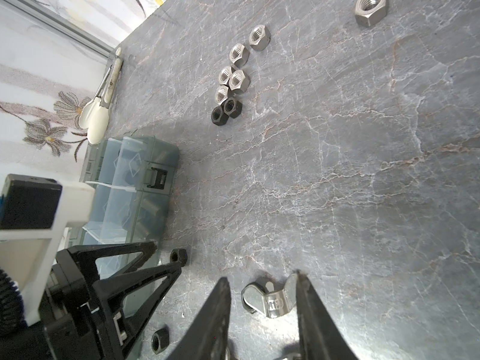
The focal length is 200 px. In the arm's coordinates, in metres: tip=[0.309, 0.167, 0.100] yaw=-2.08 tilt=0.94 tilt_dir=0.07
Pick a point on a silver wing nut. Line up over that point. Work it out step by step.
Silver wing nut: pixel (267, 299)
Where the gripper would land: (326, 265)
Offset right in the picture ~ -0.047 m
Offset up in the picture ~ -0.026 m
Picture right, in the arm's axes = (cos(yaw), sin(yaw)) = (cos(-2.08), sin(-2.08)) = (-0.487, -0.873)
Picture up, in the arm's axes = (-sin(yaw), cos(yaw)) = (0.873, -0.487)
Move = offset right * picture right + offset up * picture up = -0.047 * (-0.487, -0.873) + (-0.026) * (0.873, -0.487) = (0.000, 0.054) m
Goal = tip + move = (0.309, 0.167) + (0.000, 0.054) = (0.309, 0.221) m
Length of the move = sqrt(0.000**2 + 0.054**2) = 0.054 m
Already lined up (within 0.02 m)? 0.054 >= 0.02, so no
